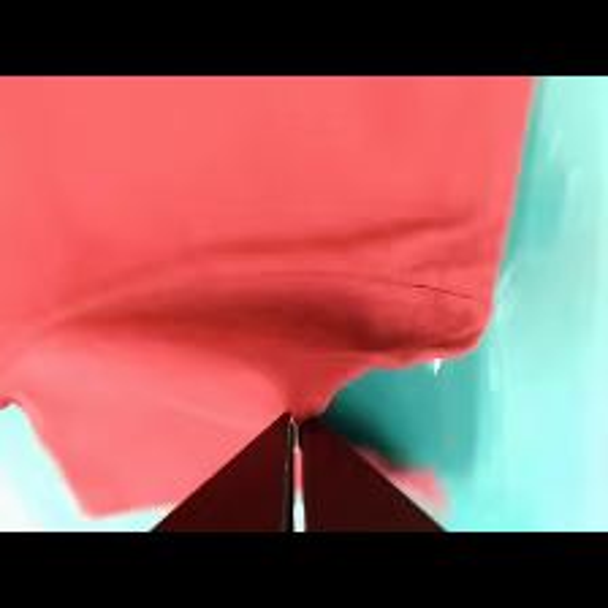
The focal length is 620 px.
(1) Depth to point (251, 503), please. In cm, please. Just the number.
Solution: 11.4
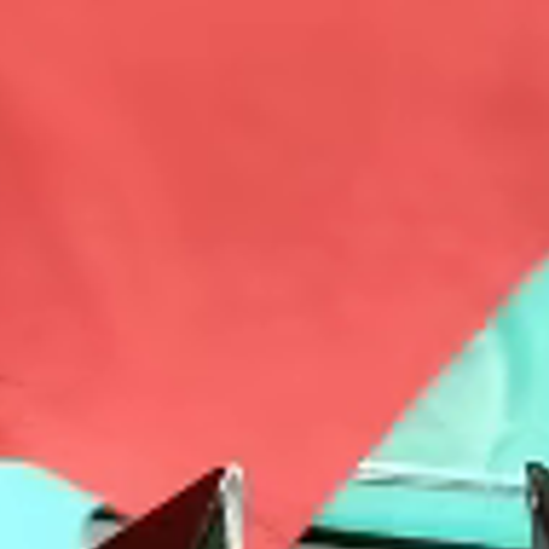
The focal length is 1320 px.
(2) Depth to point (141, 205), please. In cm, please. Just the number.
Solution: 26.1
